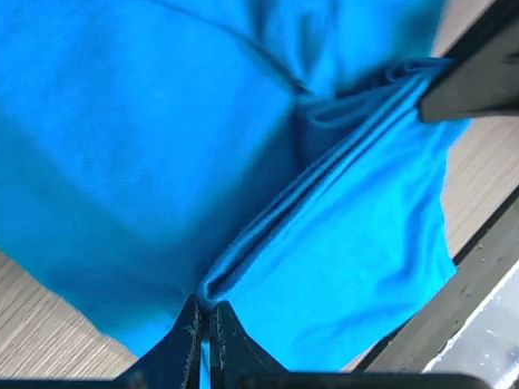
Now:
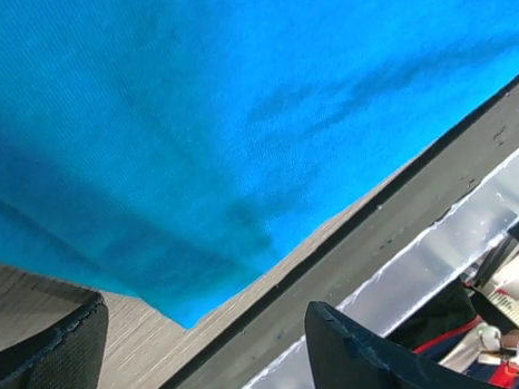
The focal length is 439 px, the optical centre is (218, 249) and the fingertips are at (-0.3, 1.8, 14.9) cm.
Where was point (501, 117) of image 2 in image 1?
[461, 279]
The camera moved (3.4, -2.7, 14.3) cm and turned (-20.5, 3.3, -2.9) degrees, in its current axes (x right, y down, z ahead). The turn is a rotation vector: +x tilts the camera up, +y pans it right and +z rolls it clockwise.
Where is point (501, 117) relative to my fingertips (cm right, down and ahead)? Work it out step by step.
Same point in image 1: (461, 279)
Lens distortion: small
Corrected for the turn = (461, 279) rotated by (20.5, -3.3, 2.9) degrees = (439, 132)
Parallax in x = 439 - 501 = -62 px
Pixels from centre = 439 - 218 = 221 px
Depth = (focal length × move right - pixels from centre × move ahead) / parallax = (439 × 3.4 - 221 × 14.3) / (-62) = (1492.6 - 3160.3) / (-62) = -1667.7 / (-62) = 26.9 cm
Right of the camera ≈ 17.6 cm
Down from the camera ≈ -8.2 cm
From the fingertips = (right, down, depth) - fingertips = (17.6, -8.2, 26.9) - (-0.3, 1.8, 14.9) = (17.9, -10.0, 12.0) cm
Between the fingers? no
